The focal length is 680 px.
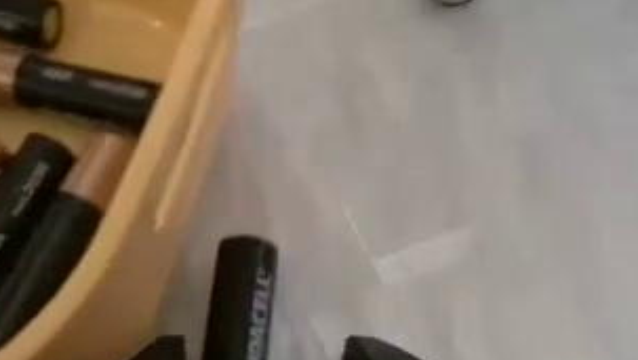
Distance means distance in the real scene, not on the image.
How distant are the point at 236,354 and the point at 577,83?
76 millimetres

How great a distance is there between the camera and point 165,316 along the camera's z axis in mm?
103

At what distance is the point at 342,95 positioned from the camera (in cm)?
12.4

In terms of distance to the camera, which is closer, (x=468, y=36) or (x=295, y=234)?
(x=295, y=234)

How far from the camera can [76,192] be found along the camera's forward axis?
4.08 inches

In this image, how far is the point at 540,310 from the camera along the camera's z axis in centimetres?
10.9

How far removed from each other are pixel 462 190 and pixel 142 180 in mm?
63

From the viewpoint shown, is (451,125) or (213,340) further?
(451,125)

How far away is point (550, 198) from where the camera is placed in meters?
0.118

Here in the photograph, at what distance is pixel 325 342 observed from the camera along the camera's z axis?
103 millimetres

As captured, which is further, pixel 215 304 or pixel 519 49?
pixel 519 49

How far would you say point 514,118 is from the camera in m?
0.124

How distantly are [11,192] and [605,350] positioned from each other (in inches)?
3.70

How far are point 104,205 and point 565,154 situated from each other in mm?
76

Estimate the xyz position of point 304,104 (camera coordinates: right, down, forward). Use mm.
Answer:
(-3, -13, 123)

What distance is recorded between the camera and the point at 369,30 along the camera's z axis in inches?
5.16

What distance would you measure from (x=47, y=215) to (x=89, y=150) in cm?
1.3

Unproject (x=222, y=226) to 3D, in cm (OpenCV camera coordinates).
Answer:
(-1.6, 0.8, 11.1)

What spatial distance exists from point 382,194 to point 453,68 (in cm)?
2.8

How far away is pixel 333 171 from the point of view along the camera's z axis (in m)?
0.117

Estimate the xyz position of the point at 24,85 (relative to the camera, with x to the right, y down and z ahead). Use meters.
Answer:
(-0.050, -0.016, 0.111)
